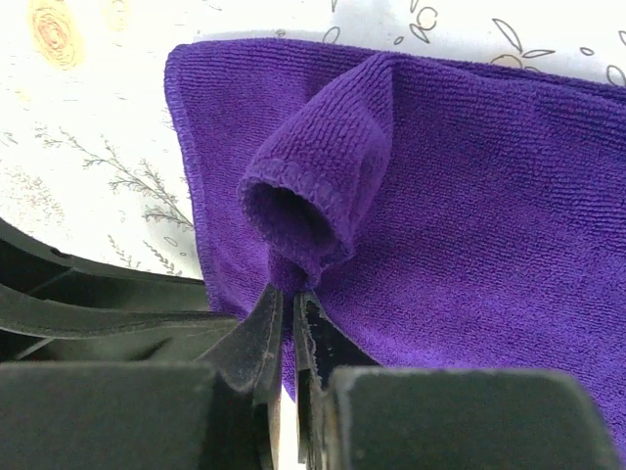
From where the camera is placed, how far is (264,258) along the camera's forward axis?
7.51 inches

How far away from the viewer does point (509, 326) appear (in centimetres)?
15.1

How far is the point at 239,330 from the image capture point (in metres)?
0.097

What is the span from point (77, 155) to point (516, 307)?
8.69 inches

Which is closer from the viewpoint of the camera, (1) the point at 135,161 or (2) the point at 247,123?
(2) the point at 247,123

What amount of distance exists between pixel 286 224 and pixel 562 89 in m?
0.085

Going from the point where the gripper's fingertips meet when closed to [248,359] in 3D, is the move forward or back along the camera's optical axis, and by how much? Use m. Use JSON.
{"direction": "back", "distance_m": 0.070}

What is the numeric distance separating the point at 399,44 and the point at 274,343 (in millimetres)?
98

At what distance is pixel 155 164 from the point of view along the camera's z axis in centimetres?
20.1

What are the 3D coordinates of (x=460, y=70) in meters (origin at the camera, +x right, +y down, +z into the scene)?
(0.042, -0.047, 0.123)

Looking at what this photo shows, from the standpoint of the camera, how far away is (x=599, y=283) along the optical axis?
0.135 m

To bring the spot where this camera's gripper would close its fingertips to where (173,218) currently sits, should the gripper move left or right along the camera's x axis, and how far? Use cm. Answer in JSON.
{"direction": "left", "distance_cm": 6.4}

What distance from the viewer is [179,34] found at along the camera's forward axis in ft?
0.528

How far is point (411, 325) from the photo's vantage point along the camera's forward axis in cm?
16.6

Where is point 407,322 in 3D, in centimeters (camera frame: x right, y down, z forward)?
(3.6, 3.4, 16.6)

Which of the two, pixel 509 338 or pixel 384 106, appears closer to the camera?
pixel 384 106

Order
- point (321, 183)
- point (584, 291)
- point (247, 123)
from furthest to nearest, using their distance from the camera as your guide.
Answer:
point (247, 123), point (584, 291), point (321, 183)

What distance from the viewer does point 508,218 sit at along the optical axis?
0.445ft

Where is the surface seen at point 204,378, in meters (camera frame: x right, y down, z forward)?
(-0.009, 0.012, 0.034)

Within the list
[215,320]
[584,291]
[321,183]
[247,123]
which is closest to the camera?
[321,183]

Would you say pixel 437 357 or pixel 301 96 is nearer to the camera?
pixel 301 96

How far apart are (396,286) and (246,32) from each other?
107 mm

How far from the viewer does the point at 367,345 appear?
6.91 inches

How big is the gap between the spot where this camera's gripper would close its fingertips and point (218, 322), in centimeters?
6.2

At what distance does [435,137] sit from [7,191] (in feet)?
0.911

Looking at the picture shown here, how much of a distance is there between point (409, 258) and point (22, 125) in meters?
0.222

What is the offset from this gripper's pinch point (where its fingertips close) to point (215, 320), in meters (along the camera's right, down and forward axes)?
(-0.037, 0.020, 0.044)
